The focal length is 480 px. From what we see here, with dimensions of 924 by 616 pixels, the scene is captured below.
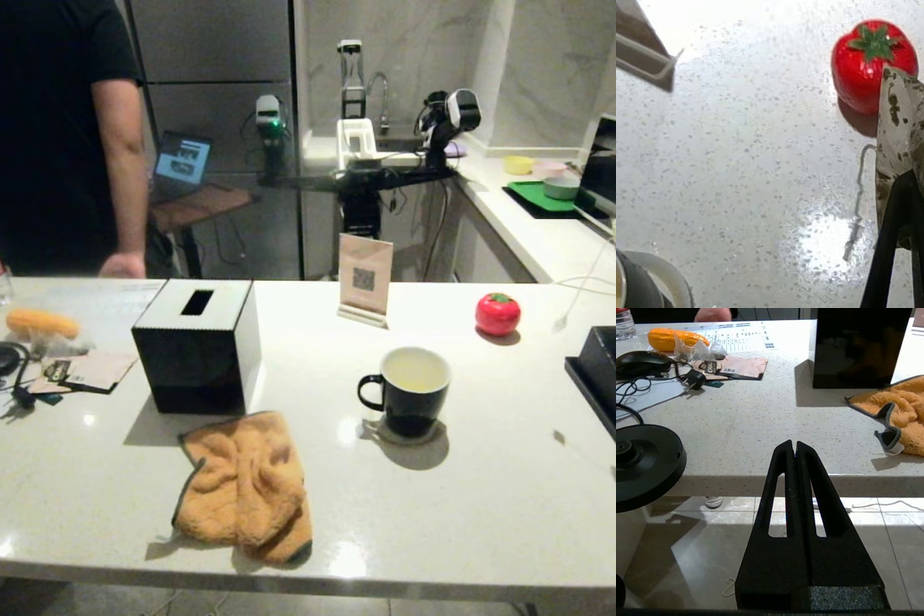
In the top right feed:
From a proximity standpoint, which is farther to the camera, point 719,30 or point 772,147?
point 719,30

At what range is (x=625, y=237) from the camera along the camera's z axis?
0.446 meters

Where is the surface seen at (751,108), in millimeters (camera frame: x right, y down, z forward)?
(-15, -42, 478)

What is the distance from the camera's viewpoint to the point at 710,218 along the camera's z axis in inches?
17.22

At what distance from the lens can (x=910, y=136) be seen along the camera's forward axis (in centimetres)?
11.3

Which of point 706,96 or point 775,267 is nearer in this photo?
point 775,267

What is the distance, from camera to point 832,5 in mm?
516

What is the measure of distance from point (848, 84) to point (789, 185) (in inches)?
4.01

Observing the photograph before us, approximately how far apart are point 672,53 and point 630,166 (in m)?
0.125

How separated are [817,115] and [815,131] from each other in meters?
0.017

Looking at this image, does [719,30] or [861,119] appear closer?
[861,119]

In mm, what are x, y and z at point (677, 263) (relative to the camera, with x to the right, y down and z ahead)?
(-74, 92, 425)

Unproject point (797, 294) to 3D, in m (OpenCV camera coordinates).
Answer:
(0.022, 0.114, 0.389)

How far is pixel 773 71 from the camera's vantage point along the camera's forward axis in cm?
49.3

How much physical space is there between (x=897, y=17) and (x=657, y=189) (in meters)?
0.287

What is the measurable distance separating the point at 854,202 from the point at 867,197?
0.012 meters

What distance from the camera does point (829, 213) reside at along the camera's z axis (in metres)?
0.414

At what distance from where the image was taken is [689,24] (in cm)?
53.8

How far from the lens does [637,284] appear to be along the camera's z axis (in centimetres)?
33.6

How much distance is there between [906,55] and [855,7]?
13.3 centimetres

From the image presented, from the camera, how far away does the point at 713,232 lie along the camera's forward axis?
431 millimetres
